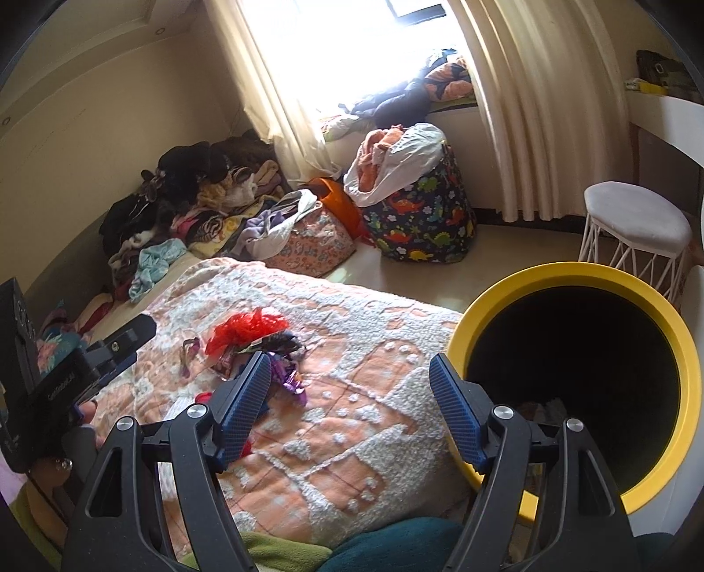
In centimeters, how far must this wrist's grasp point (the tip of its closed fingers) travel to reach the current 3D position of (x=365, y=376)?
14.0

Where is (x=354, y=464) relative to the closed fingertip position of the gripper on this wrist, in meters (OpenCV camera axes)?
(0.002, 0.110, 0.062)

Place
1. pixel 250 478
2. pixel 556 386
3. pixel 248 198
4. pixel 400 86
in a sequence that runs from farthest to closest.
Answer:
pixel 248 198, pixel 400 86, pixel 556 386, pixel 250 478

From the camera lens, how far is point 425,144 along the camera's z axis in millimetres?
909

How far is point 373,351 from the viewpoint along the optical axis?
28.2 cm

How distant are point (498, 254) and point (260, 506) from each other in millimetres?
1226

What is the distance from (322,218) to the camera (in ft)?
4.757

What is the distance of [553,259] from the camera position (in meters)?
0.911

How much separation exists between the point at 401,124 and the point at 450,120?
0.249m

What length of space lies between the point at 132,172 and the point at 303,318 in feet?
7.752

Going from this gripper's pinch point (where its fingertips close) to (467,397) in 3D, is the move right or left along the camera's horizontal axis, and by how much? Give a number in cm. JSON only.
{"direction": "right", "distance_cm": 4.1}

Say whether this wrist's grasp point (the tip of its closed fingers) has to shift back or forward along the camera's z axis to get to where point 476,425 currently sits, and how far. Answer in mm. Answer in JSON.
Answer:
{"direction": "back", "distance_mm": 58}

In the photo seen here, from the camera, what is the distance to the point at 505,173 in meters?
0.904

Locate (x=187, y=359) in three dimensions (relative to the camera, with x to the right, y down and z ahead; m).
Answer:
(-0.249, 0.108, 0.350)

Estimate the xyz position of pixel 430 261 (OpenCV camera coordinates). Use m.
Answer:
(0.364, -0.127, 1.196)

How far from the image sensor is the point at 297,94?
131.4cm

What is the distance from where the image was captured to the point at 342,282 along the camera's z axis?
1.384 m

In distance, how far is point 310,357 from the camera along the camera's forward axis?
12.03 inches

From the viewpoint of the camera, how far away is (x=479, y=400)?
8.3cm

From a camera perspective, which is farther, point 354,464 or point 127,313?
point 127,313

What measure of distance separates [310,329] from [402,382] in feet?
0.492

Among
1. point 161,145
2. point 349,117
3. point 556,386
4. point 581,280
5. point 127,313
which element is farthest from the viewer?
point 161,145

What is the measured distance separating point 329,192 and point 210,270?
1029mm

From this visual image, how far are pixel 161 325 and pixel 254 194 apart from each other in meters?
1.299

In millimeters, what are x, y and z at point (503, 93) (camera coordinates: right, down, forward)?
(582, -744, 697)

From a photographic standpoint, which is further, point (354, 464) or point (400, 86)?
point (400, 86)

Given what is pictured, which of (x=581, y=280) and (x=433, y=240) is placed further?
(x=433, y=240)
